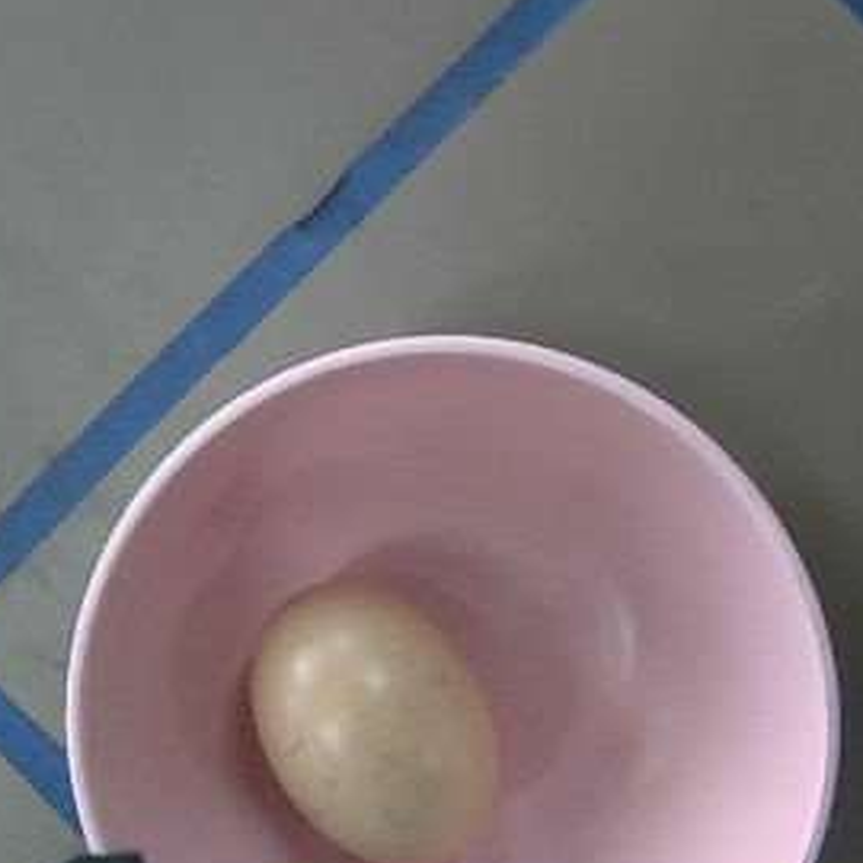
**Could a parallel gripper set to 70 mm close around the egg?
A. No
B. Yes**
B

